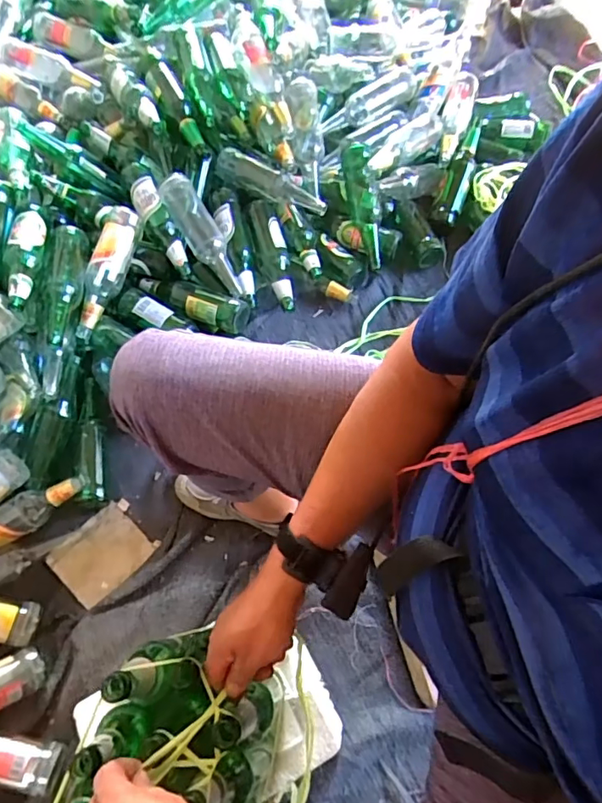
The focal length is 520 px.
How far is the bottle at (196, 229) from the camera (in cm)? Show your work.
Edge pixels: (167, 177), (241, 299)
True span: about 28.6 cm
Apparent span = sqrt((241 - 167)^2 + (299 - 177)^2) = 143 px
Distance from the camera = focal length * true span / apparent span = 520 * 28.6 / 143 = 104.0 cm
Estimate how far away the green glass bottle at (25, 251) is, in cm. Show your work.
Edge pixels: (35, 205), (11, 307)
True span: about 19.0 cm
Apparent span = sqrt((35 - 11)^2 + (307 - 205)^2) = 105 px
Distance from the camera = focal length * true span / apparent span = 520 * 19.0 / 105 = 94.1 cm
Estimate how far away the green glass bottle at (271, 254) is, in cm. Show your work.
Edge pixels: (261, 199), (283, 309)
True span: about 23.1 cm
Apparent span = sqrt((283 - 261)^2 + (309 - 199)^2) = 112 px
Distance from the camera = focal length * true span / apparent span = 520 * 23.1 / 112 = 107.2 cm
